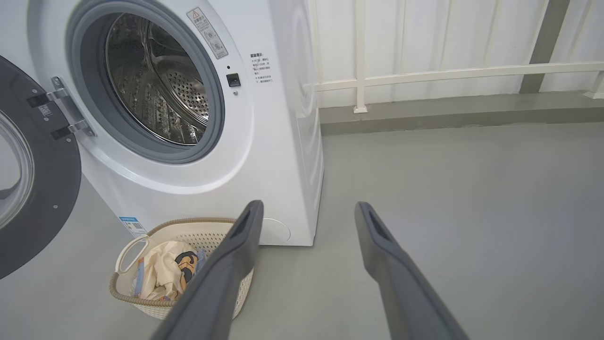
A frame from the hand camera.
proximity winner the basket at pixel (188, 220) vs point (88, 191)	the basket at pixel (188, 220)
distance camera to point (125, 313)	21.6 inches
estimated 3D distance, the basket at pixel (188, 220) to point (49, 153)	12.3 inches
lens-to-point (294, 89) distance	17.9 inches
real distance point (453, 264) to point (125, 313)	30.7 inches
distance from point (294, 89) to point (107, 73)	16.2 inches
